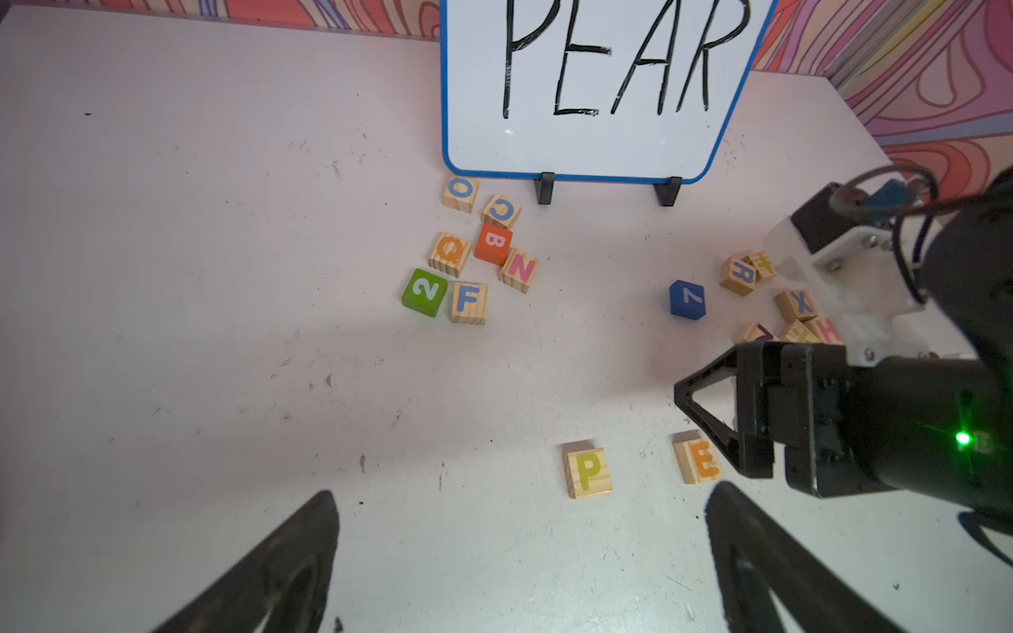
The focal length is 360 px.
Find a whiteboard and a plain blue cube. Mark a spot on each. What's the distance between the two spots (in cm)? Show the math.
Whiteboard: at (515, 133), depth ~ 34.3 cm
Plain blue cube: at (687, 304), depth ~ 34.6 cm
Gap across the image ~ 22.9 cm
Depth gap = 34.6 - 34.3 = 0.3 cm
Straight-line distance = sqrt(gap across the image**2 + depth gap**2) = sqrt(22.9**2 + 0.3**2) = 22.9 cm
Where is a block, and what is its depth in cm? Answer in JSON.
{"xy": [589, 480], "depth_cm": 26.2}
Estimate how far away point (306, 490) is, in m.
0.24
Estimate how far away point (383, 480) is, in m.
0.25
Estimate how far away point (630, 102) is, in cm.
34.6
